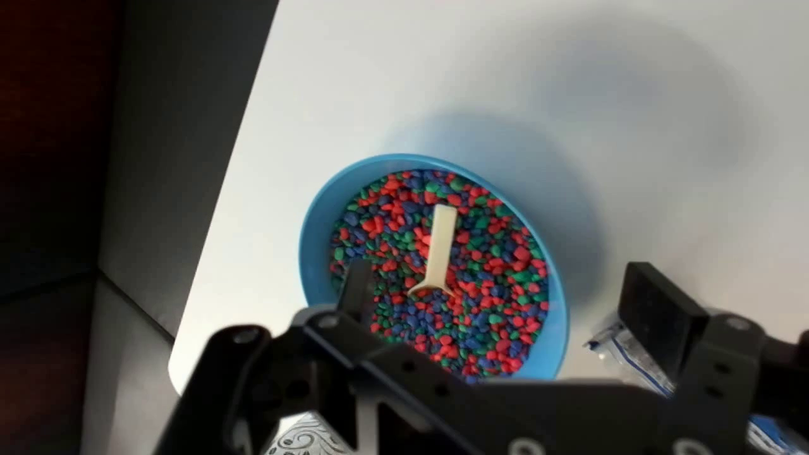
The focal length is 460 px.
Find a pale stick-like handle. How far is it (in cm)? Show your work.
Position in the image: (445, 213)
Edge pixels: (430, 287), (435, 205)
Size in pixels = √((435 − 430)² + (287 − 205)²) = 82 px
True size ≈ 5.4 cm
Distance from the camera = focal length × true size / size in pixels = 460 × 5.4 / 82 = 30.3 cm
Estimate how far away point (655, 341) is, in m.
0.139
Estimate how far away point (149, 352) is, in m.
1.165
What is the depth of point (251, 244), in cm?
43.3
